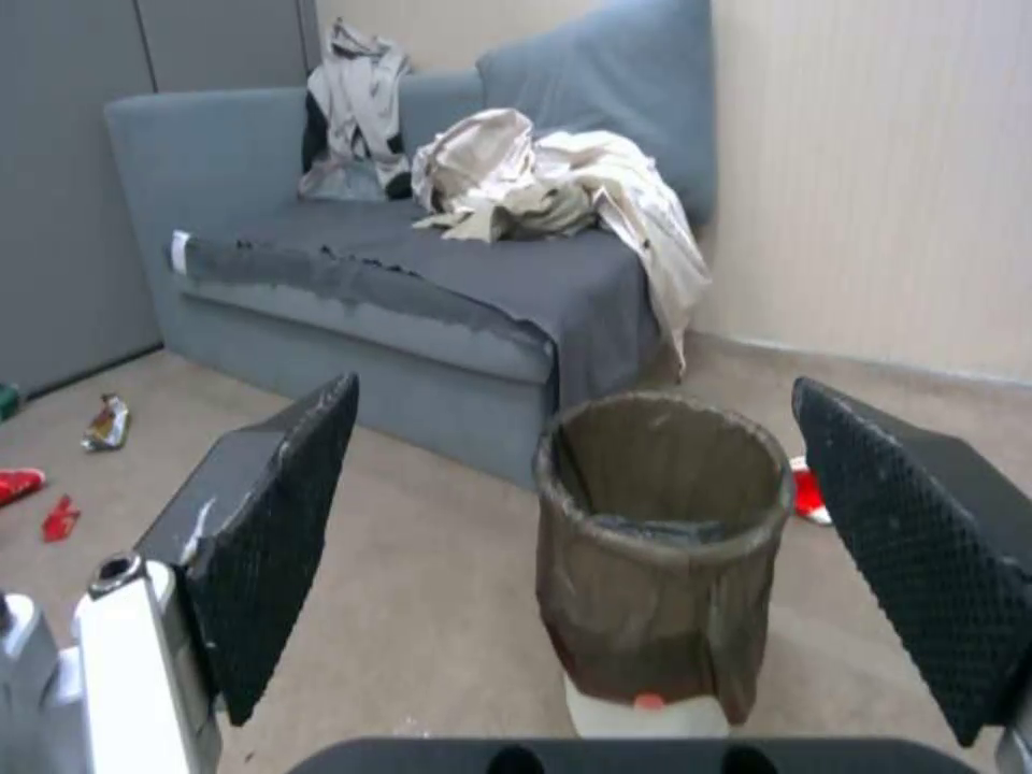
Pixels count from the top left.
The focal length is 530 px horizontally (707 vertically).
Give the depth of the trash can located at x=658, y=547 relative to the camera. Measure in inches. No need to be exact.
Close to 17 in.
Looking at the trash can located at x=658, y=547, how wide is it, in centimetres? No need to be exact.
I'd estimate 21 cm.
